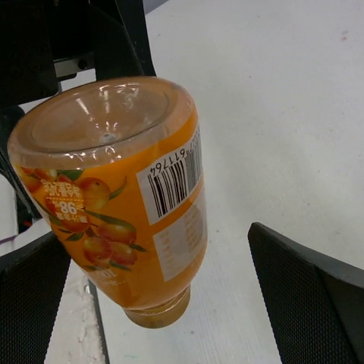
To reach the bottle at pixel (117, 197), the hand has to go left.
